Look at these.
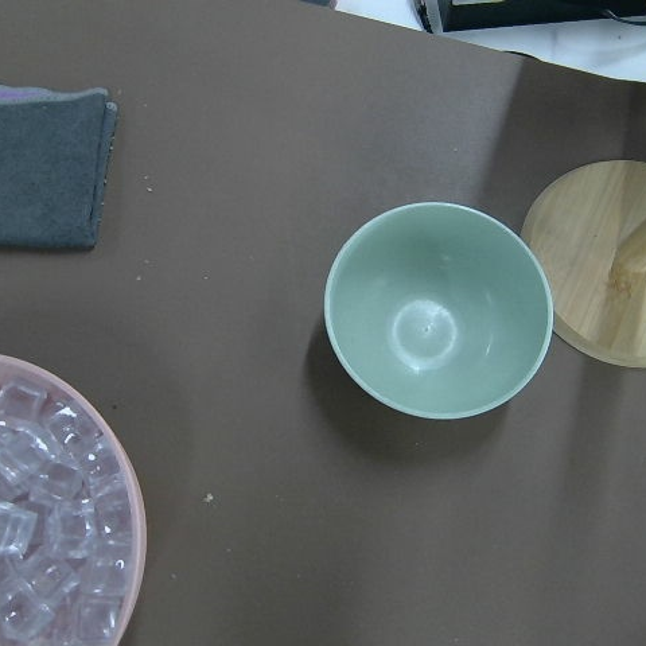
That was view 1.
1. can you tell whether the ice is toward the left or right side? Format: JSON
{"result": "left"}
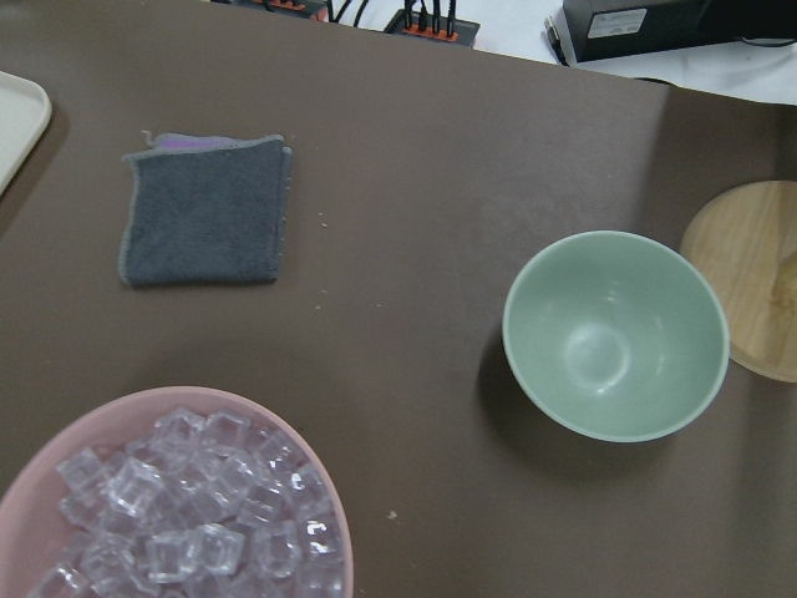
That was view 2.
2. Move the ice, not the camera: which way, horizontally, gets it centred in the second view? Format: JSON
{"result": "right"}
